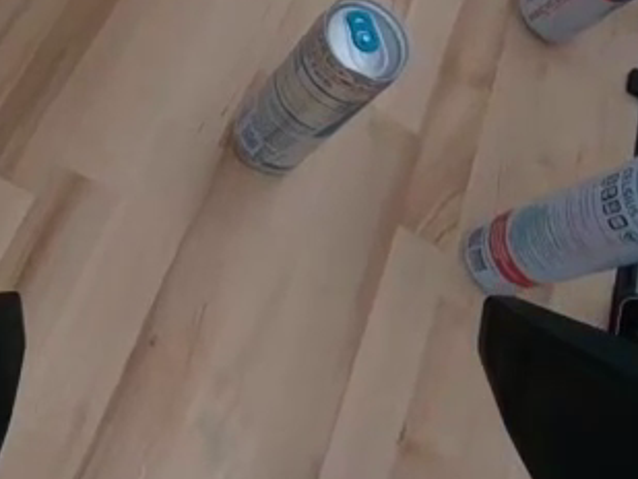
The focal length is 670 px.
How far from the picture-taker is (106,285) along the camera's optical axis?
0.39m

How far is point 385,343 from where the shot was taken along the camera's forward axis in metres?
0.47

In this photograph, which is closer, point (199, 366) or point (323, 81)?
point (323, 81)

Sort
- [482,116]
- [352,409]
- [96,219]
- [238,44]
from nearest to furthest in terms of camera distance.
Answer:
[96,219] → [352,409] → [238,44] → [482,116]

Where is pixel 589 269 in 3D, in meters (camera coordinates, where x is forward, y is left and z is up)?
(0.449, -0.165, -0.018)

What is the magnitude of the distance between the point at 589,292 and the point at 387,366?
20.0 cm

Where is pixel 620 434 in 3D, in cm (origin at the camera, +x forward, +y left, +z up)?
(8.7, -3.5, -2.3)

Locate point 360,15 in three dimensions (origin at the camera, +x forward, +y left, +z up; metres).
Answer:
(0.361, -0.021, 0.120)

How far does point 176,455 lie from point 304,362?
102 millimetres

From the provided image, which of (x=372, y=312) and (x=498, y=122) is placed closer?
(x=372, y=312)

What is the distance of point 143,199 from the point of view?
1.366 feet

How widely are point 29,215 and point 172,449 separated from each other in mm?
162

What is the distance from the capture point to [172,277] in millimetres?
412

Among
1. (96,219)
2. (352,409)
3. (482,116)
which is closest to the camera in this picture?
(96,219)

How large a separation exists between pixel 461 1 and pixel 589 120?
155 mm

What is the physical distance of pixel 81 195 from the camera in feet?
1.30

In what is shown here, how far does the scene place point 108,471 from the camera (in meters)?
0.36

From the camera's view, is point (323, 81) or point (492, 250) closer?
point (323, 81)

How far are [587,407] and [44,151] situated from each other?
1.220ft

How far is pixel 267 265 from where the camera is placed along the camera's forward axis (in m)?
0.45

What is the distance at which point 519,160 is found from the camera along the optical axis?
0.58 m

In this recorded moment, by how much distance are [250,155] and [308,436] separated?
185 mm

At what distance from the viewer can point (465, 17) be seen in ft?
1.95
